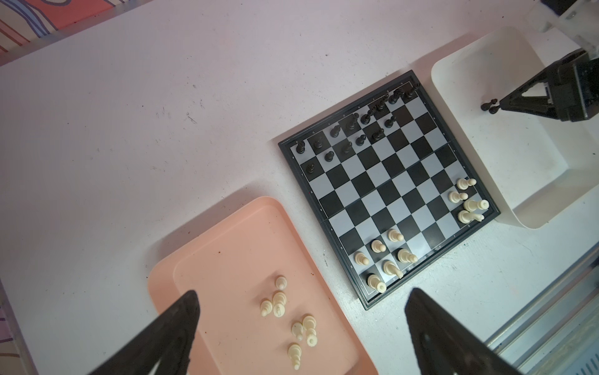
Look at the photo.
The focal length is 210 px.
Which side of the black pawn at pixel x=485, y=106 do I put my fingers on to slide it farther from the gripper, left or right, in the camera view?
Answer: left
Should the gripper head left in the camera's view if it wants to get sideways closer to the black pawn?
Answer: no
